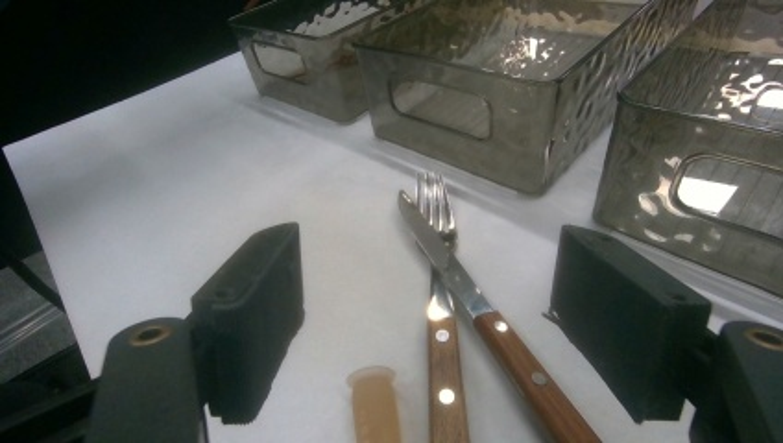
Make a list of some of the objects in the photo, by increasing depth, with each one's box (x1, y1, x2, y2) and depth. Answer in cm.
knife with wooden handle: [399, 190, 600, 443]; 14.8 cm
fork with wooden handle: [416, 172, 469, 443]; 15.5 cm
tan cylindrical object: [347, 365, 401, 443]; 15.6 cm
gray translucent plastic bin: [355, 0, 696, 194]; 21.3 cm
gray translucent plastic bin: [595, 0, 783, 297]; 26.2 cm
gray translucent plastic bin: [229, 0, 428, 122]; 33.7 cm

